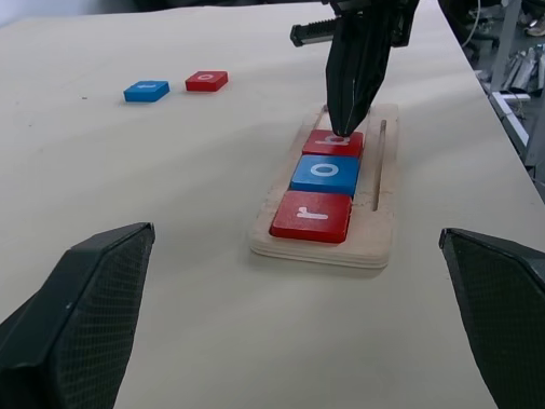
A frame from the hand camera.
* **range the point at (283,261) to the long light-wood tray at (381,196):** 5.7 cm
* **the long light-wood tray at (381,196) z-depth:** 19.2 cm
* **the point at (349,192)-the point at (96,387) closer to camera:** the point at (96,387)
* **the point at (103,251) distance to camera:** 7.3 cm
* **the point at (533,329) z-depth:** 6.8 cm
